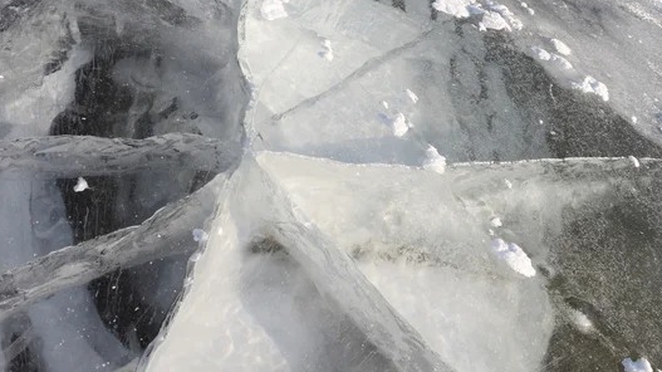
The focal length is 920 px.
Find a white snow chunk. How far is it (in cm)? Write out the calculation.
Location: (513, 257)
Edges: (493, 240), (535, 274)
Apparent span = √((535 − 493)² + (274 − 240)²) = 54 px
Physical span ≈ 8.5 cm
Distance from the camera = focal length × physical span / apparent span = 920 × 8.5 / 54 = 144.8 cm
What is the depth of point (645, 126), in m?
1.756
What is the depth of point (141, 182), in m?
1.414
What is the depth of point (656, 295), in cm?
146.0
